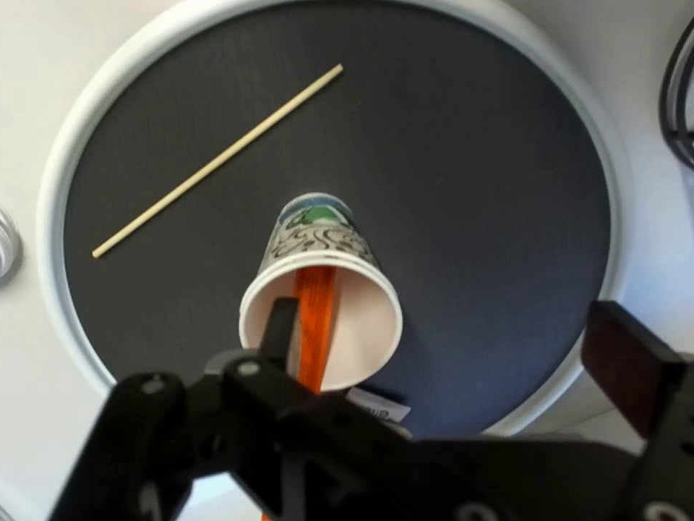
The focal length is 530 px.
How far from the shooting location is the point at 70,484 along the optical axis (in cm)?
8.2

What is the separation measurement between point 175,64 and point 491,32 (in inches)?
7.74

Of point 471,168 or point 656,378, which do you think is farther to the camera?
point 471,168

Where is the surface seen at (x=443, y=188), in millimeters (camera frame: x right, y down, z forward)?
(70, -52, 384)

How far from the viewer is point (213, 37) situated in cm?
32.0

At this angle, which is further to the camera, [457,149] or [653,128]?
[653,128]

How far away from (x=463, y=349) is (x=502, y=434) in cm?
10.8

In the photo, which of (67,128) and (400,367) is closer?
(67,128)

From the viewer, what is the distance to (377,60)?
33.6 centimetres

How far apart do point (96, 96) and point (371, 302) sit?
0.691ft

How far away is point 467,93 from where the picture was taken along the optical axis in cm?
35.1

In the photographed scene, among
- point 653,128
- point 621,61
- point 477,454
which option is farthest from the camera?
point 653,128

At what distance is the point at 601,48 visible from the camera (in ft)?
1.194

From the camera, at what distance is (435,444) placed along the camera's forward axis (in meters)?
0.097

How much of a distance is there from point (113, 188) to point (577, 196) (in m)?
0.332

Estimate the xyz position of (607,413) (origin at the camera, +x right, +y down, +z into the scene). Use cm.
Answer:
(26.4, 15.5, 54.1)

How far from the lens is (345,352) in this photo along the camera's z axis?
319mm

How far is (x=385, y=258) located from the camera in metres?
0.408

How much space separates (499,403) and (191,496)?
33.3 cm

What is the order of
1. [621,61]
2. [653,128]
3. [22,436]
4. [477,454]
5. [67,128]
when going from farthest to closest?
[22,436] > [653,128] > [621,61] > [67,128] > [477,454]

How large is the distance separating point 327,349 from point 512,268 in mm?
181

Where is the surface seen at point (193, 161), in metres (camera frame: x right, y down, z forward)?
(-0.104, -0.067, 0.357)

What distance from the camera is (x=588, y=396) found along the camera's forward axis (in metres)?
0.528
